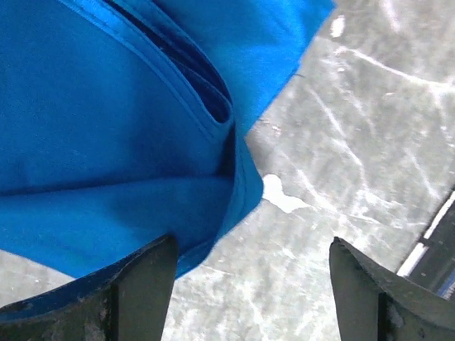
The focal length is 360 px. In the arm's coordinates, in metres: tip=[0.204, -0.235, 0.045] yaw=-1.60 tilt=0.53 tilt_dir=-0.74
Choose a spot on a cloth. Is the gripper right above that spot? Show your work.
Cloth: pixel (93, 99)
Spot straight below the gripper: (236, 217)
Error right in the image ≈ -0.051 m
Error up in the image ≈ 0.058 m
Image right, in the arm's axes = (cos(yaw), sin(yaw)) = (cos(-1.60), sin(-1.60)) = (-0.029, -1.000)
Image up, in the arm's axes = (-sin(yaw), cos(yaw)) = (1.000, -0.029)
Move = error right × image right + error up × image up = -0.051 × (-0.029, -1.000) + 0.058 × (1.000, -0.029) = (0.059, 0.049) m
Goal = tip + move = (0.204, -0.235) + (0.059, 0.049) = (0.263, -0.186) m
Length of the move = √(0.059² + 0.049²) = 0.077 m
Lined up (within 0.02 m)? 0.077 ≥ 0.02, so no
